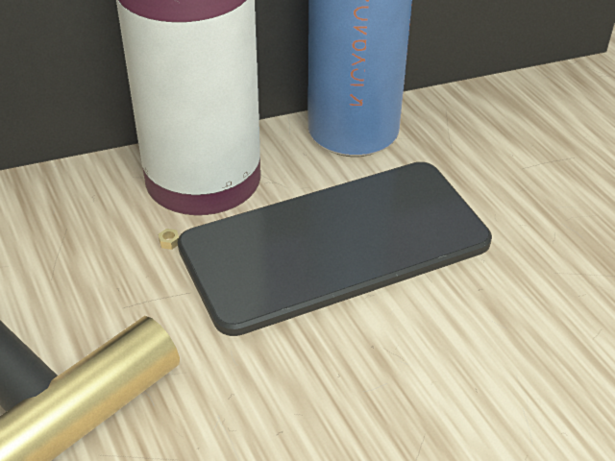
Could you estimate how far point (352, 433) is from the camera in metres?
0.380

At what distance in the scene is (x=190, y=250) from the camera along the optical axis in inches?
17.54

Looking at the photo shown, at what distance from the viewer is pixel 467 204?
0.473 m

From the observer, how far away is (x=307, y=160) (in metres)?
0.509

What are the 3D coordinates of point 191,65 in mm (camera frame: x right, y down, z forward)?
(-53, -75, 411)

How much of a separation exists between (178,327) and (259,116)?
16.3 cm

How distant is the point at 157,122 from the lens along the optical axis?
438mm

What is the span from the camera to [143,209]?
1.570ft

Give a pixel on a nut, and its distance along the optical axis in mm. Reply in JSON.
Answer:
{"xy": [167, 235], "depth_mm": 461}

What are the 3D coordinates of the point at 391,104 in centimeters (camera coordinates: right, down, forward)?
(4.6, -6.9, 49.0)

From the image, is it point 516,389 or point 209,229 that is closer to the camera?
point 516,389

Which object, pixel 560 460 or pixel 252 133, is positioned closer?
pixel 560 460

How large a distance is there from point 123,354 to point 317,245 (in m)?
0.118

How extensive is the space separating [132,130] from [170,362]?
6.78 inches

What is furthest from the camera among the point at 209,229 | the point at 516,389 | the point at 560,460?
the point at 209,229

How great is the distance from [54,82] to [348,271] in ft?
0.608

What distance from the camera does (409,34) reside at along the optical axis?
0.529 metres

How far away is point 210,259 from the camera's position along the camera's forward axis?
441mm
